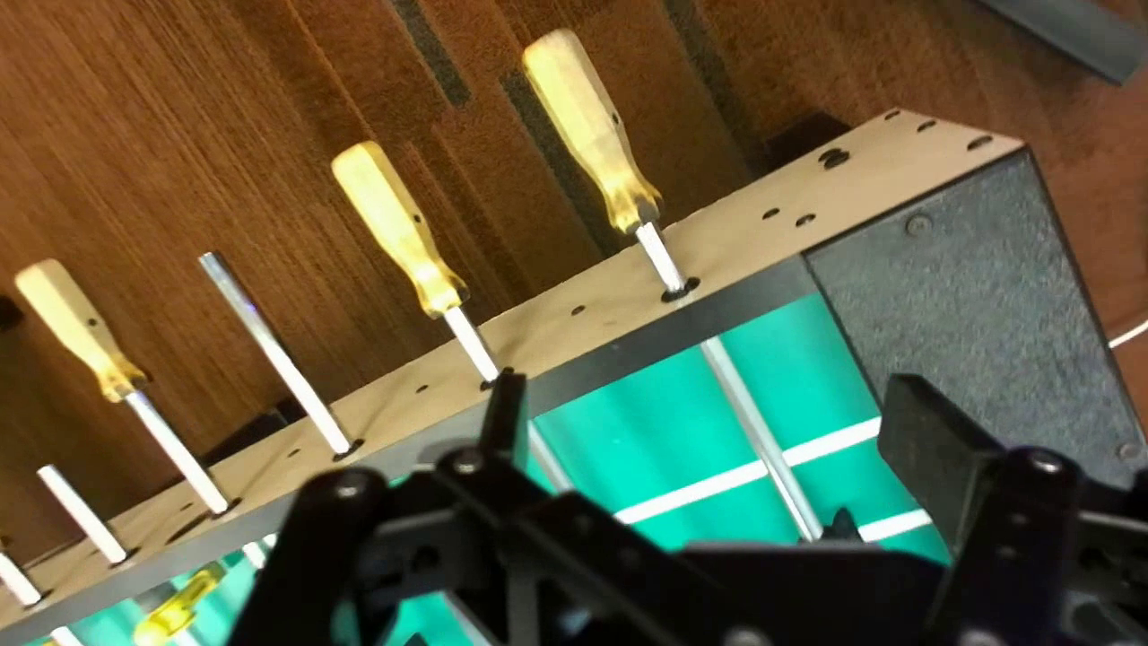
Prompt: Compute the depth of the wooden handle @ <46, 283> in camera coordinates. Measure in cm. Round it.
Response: 53 centimetres

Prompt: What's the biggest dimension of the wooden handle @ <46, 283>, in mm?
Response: 126 millimetres

